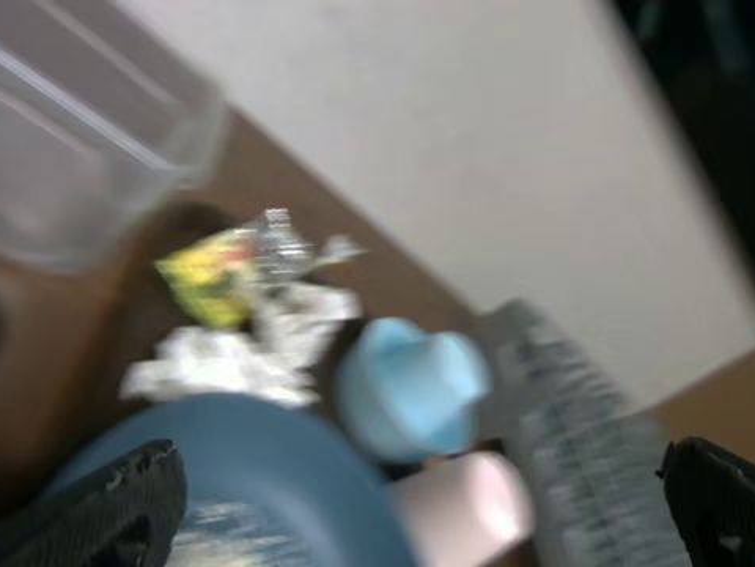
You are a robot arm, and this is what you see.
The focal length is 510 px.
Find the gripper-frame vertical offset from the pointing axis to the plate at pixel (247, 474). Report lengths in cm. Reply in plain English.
It's 13.8 centimetres down.

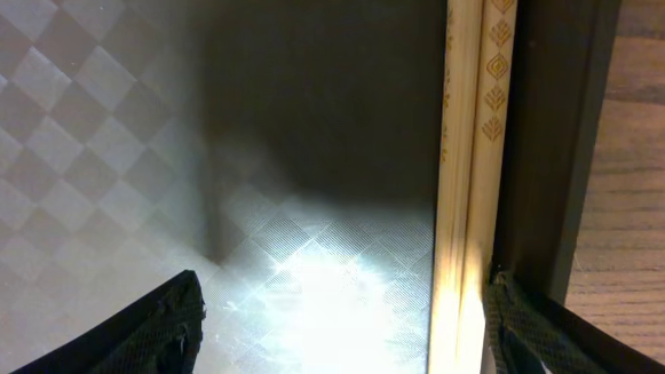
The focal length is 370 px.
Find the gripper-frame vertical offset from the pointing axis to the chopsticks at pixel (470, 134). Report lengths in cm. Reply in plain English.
It's 4.1 centimetres up.

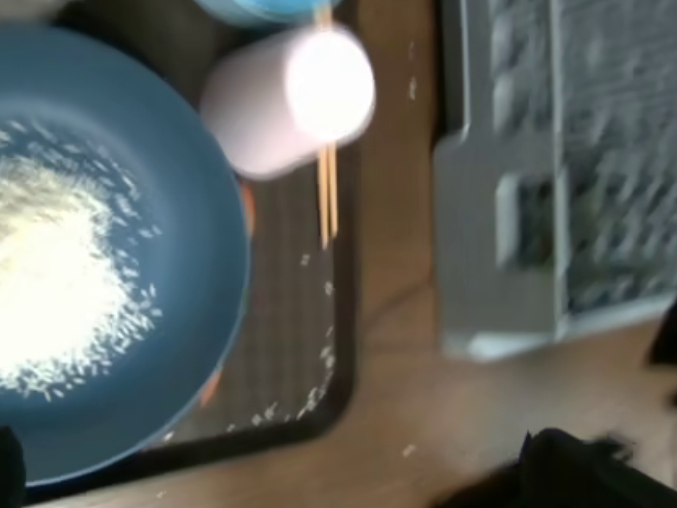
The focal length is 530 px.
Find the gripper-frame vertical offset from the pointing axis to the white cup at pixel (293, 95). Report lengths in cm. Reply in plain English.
It's 3.6 centimetres up.

